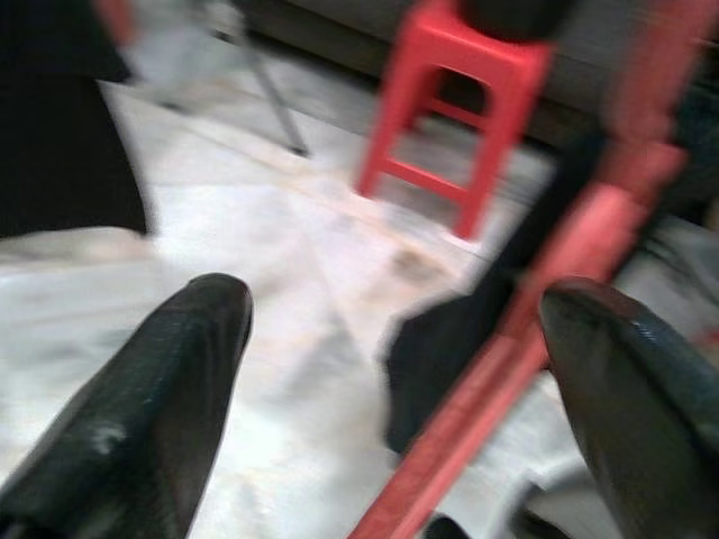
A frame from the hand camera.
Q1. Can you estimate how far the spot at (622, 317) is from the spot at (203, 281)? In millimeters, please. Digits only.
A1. 77

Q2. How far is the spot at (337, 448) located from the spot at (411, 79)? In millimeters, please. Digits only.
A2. 745

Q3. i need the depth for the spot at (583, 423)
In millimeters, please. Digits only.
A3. 82

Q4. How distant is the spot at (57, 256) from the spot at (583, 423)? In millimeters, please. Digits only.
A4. 1105

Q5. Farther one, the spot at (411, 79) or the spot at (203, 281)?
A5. spot at (411, 79)

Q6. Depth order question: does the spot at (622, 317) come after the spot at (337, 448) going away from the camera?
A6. No.

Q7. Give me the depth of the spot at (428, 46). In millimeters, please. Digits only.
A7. 897

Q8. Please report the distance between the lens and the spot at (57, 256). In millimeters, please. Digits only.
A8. 945

